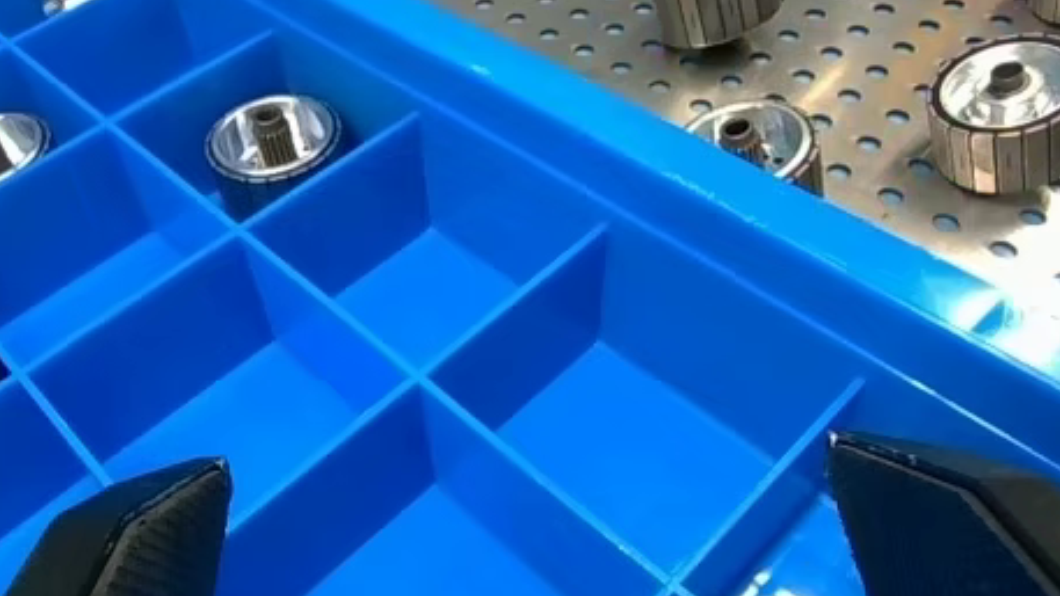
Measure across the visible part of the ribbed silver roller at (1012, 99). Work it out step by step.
Actual span ≈ 4.1 cm
Edge pixels: (1012, 38), (1012, 191)
Span in pixels = 191 − 38 = 153 px
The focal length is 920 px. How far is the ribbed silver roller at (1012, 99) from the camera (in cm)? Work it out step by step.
Distance from the camera = focal length × actual span / span in pixels = 920 × 4.1 / 153 = 24.7 cm
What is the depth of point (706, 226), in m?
0.161
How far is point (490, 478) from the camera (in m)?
0.164
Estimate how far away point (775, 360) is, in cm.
16.5
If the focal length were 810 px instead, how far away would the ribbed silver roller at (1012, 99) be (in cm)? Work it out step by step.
Distance from the camera = focal length × actual span / span in pixels = 810 × 4.1 / 153 = 21.7 cm
